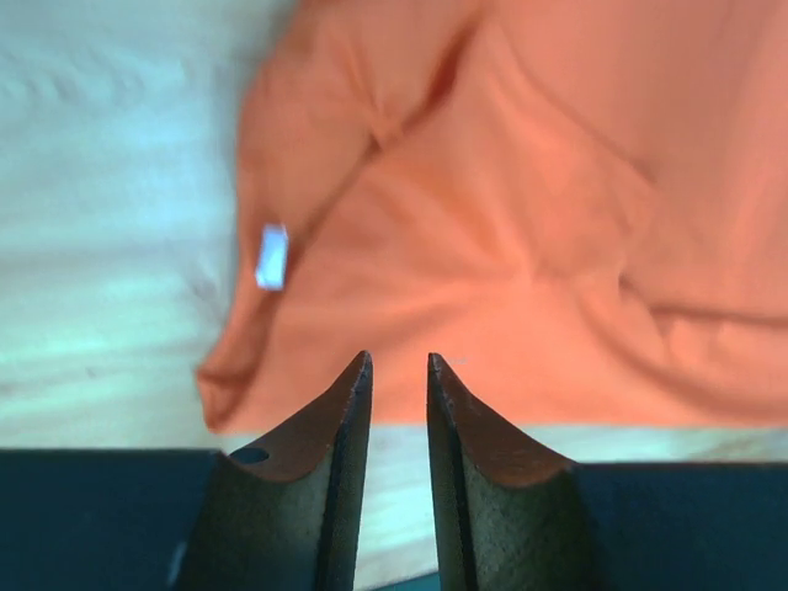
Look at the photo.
Output the position of the white label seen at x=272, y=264 minus the position of the fingertips, along camera axes x right, y down, z forward, in meters. [-0.058, -0.036, 0.070]
